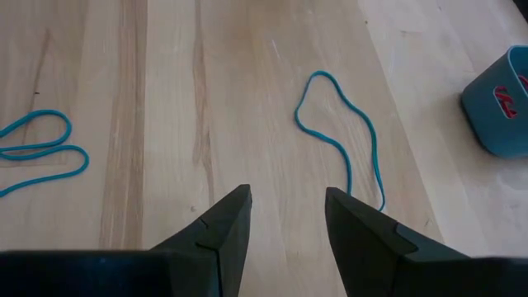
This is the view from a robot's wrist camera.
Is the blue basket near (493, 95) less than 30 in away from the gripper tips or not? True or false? true
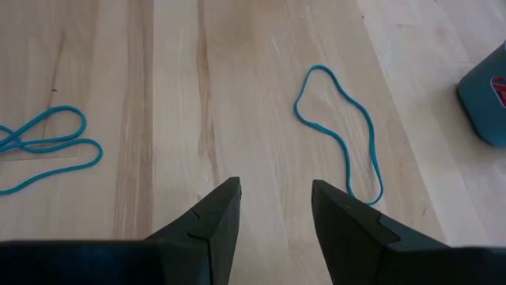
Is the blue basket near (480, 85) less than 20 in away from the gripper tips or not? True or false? true
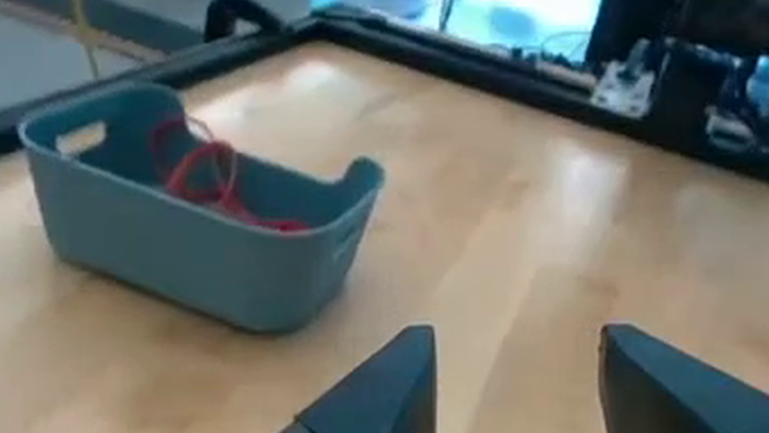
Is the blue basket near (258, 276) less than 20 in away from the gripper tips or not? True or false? true
